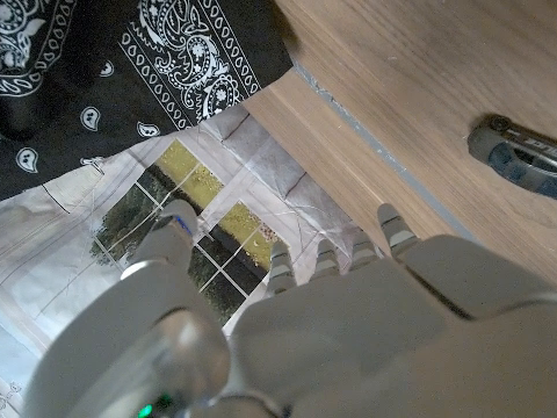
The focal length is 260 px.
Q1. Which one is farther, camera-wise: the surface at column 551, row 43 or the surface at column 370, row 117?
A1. the surface at column 370, row 117

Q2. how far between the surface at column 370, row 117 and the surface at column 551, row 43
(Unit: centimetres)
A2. 15.6 centimetres

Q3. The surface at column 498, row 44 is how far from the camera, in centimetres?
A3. 15.2 centimetres

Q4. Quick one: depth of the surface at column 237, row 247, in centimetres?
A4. 53.3 centimetres

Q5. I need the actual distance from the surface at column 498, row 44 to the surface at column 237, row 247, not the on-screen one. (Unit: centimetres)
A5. 46.6 centimetres

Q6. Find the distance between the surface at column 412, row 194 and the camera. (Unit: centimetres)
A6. 32.4 centimetres

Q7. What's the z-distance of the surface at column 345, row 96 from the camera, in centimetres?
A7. 29.2 centimetres

